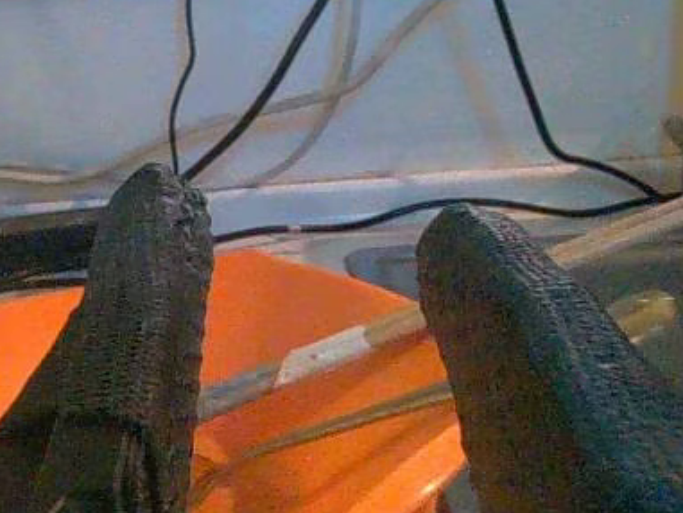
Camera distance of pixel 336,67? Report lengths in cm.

The camera is 50.8 centimeters from pixel 336,67.

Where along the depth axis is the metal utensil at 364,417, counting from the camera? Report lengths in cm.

The depth is 21.7 centimeters.

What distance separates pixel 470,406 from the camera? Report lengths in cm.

8.8 centimeters from the camera.

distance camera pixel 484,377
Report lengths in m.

Roughly 0.083 meters.

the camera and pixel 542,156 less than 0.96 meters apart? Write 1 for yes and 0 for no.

1

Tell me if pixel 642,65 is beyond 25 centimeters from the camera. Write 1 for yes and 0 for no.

1

